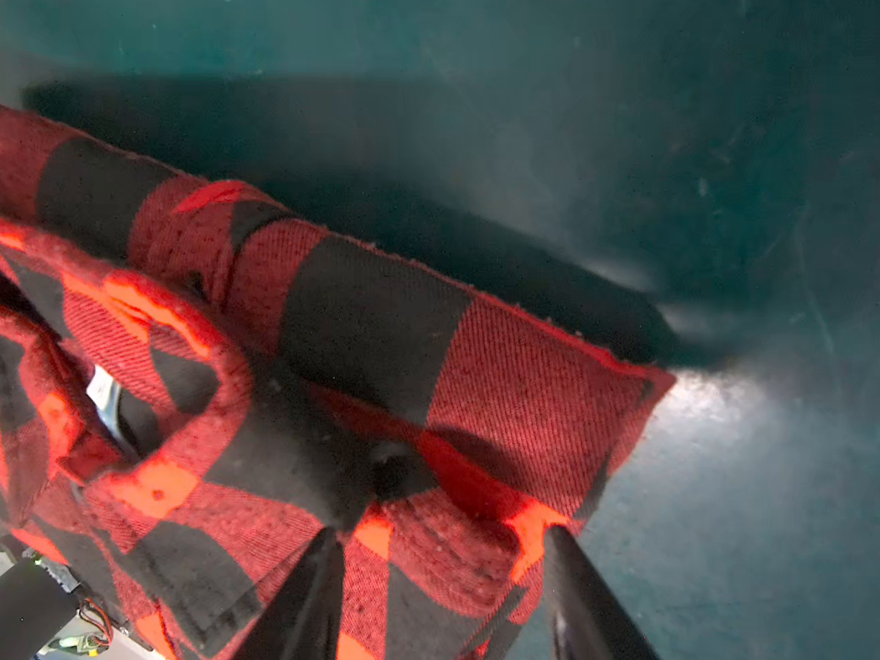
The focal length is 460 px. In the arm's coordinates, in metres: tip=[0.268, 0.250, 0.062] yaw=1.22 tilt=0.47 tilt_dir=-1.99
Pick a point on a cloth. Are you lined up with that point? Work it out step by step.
Cloth: pixel (348, 395)
Going straight down, the gripper lands at: (434, 532)
Offset right in the image ≈ -0.027 m
Offset up in the image ≈ 0.019 m
Image right, in the arm's axes = (cos(yaw), sin(yaw)) = (cos(1.22), sin(1.22)) = (0.344, 0.939)
Image up, in the arm's axes = (-sin(yaw), cos(yaw)) = (-0.939, 0.344)
Move = offset right × image right + offset up × image up = -0.027 × (0.344, 0.939) + 0.019 × (-0.939, 0.344) = (-0.027, -0.019) m
Goal = tip + move = (0.268, 0.250) + (-0.027, -0.019) = (0.241, 0.231) m
Distance to move = √((-0.027)² + (-0.019)²) = 0.033 m
Lined up (within 0.02 m)? 0.033 ≥ 0.02, so no
